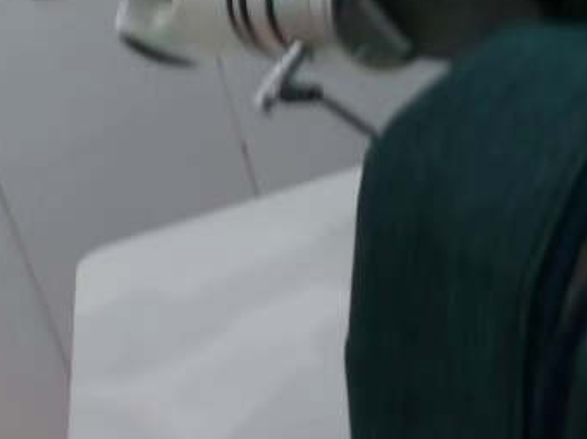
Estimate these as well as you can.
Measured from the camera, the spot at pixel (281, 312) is 25.0 inches away.
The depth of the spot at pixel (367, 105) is 62.6 inches.
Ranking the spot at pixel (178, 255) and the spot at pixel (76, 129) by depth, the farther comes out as the spot at pixel (76, 129).
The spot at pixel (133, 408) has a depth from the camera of 22.2 inches.
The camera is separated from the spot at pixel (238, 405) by 21.5 inches.
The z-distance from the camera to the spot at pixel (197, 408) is 21.7 inches.
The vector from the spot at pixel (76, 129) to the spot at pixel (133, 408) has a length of 44.2 inches.
